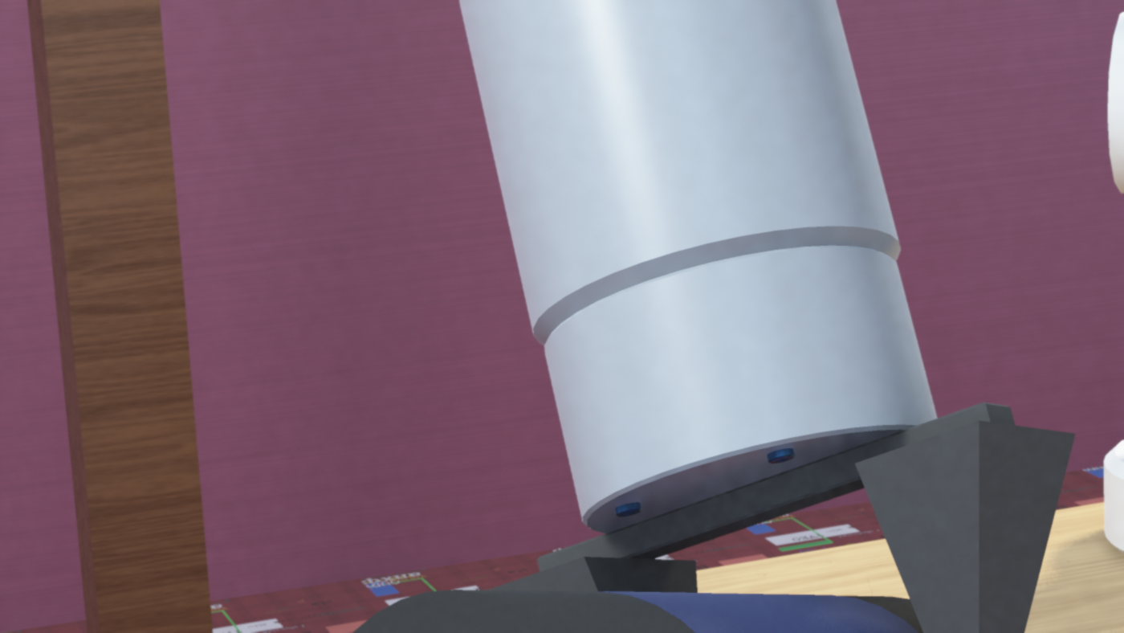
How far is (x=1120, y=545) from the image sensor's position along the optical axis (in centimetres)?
99.0

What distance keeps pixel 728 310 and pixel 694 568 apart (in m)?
0.076

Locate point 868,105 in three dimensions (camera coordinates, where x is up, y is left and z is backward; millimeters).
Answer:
(281, -408, -3619)

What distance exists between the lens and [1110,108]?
0.951 meters

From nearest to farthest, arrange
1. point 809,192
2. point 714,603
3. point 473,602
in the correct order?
point 473,602 → point 714,603 → point 809,192

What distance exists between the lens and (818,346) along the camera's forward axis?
486 millimetres

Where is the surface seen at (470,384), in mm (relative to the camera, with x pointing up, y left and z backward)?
(-88, 118, -3516)

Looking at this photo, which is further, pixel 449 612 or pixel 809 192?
pixel 809 192

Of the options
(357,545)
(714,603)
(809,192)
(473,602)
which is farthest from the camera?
(357,545)

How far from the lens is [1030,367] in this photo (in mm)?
3774

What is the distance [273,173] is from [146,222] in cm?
93.7

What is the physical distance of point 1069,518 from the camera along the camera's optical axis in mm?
1043

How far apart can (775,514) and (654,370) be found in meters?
0.044

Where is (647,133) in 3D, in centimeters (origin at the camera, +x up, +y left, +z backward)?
(3.3, -1.6, -49.4)

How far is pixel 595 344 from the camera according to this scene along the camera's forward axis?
1.630ft

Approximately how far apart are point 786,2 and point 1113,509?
52.6 cm

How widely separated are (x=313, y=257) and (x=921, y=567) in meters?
2.966

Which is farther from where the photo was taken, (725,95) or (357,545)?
(357,545)

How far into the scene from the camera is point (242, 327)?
3.405 meters

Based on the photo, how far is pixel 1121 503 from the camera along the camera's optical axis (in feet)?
3.234

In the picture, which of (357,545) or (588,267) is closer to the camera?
(588,267)

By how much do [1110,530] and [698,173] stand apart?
54.6cm

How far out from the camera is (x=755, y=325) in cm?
48.5
